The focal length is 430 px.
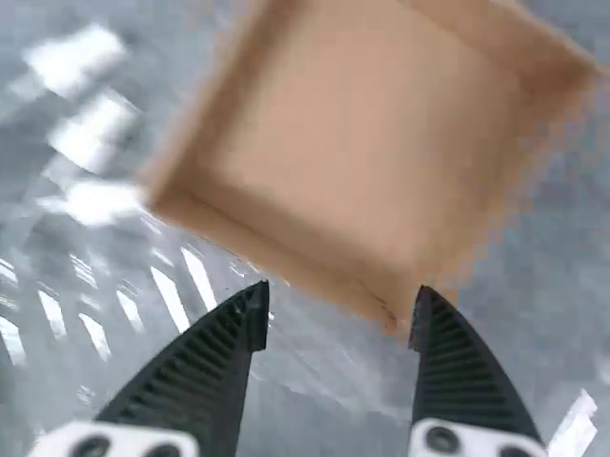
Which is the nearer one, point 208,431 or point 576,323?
point 208,431

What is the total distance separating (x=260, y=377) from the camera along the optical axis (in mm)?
270

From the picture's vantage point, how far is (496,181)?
0.251m

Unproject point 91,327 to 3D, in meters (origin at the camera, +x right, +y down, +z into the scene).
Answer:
(-0.134, 0.059, 0.261)

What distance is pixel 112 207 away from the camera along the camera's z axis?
246 mm

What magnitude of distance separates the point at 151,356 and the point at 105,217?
0.089 m

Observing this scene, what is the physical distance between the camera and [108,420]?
0.078 metres

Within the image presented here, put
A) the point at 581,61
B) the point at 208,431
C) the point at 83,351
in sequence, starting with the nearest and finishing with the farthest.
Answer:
the point at 208,431 < the point at 581,61 < the point at 83,351

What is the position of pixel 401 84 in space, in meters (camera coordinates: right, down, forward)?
(0.050, -0.082, 0.243)

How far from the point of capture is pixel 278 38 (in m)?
0.235

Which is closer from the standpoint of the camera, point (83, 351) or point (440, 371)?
point (440, 371)

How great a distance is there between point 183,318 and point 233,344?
168 mm

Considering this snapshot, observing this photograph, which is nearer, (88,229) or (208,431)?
(208,431)

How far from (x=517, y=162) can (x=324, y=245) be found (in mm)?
121

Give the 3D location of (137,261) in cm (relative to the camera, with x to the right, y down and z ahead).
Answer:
(-10.4, 1.9, 25.5)

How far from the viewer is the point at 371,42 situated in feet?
0.784

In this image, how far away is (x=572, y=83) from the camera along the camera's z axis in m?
0.219

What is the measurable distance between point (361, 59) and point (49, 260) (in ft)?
0.709

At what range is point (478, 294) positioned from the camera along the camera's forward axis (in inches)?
10.27

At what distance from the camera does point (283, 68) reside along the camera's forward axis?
9.47 inches

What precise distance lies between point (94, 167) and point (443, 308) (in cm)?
21.2

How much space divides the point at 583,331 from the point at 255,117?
0.782 feet

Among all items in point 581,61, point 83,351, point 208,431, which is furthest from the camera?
point 83,351
